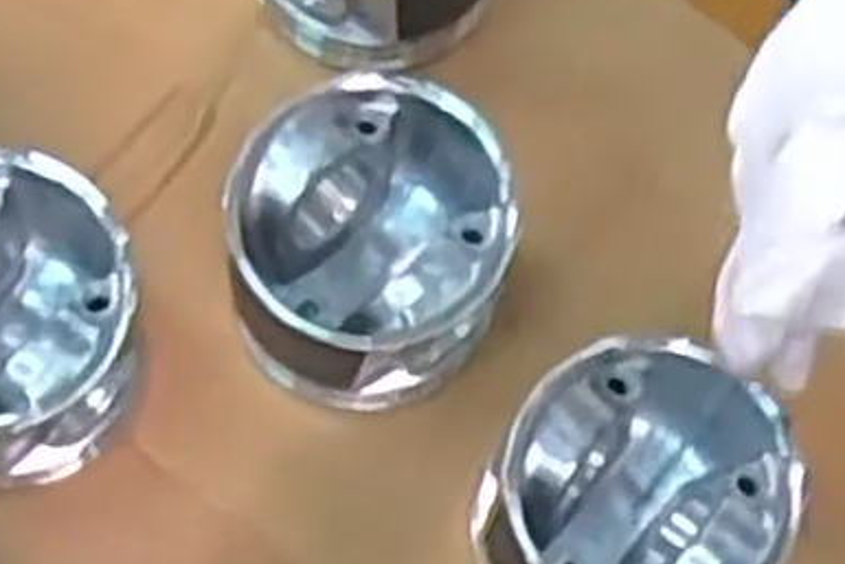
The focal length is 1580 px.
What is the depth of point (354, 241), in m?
0.505
